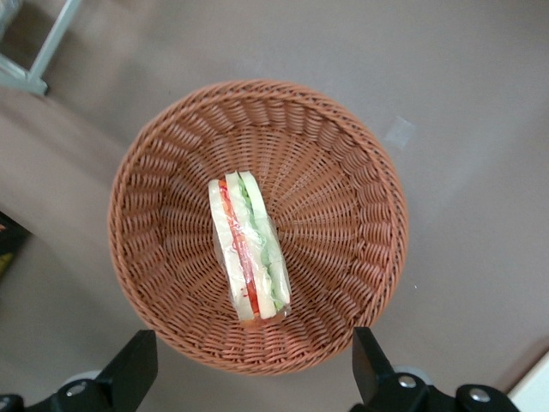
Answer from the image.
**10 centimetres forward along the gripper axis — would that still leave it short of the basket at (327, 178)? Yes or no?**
yes

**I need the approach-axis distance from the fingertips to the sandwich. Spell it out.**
fourteen centimetres

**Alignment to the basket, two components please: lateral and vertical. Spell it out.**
right: seven centimetres and up: five centimetres

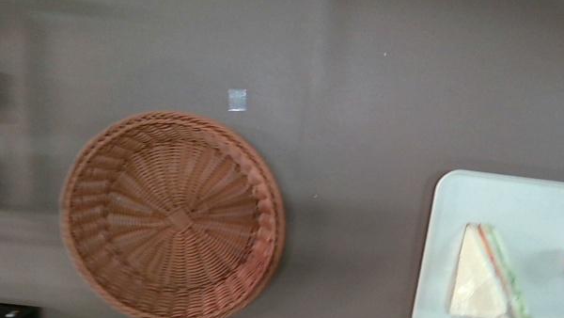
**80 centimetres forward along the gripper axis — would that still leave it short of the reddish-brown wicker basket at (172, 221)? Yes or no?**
no

